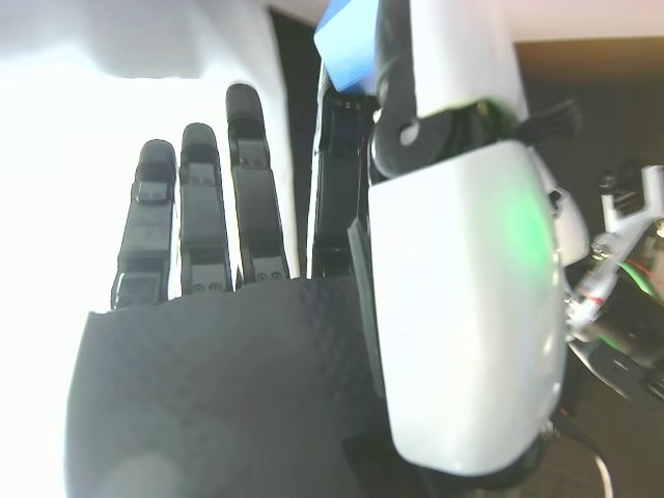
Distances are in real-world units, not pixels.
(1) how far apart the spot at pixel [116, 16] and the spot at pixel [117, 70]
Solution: 5.4 centimeters.
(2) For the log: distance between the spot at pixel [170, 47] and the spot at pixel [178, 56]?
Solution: 1.1 centimeters.
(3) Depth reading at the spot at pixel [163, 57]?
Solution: 32.5 centimeters.
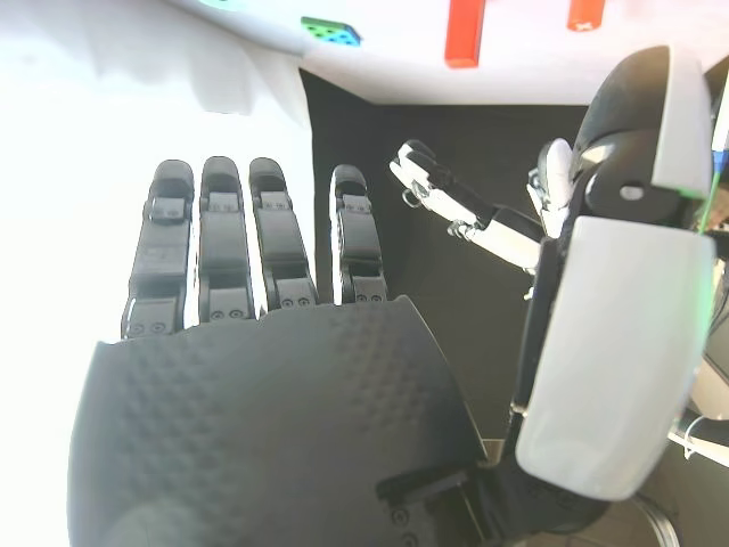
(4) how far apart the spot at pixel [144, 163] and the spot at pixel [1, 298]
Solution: 20.3 centimeters.
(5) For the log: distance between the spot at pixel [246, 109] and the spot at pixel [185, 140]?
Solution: 11.9 centimeters.
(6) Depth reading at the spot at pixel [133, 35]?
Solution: 40.5 centimeters.
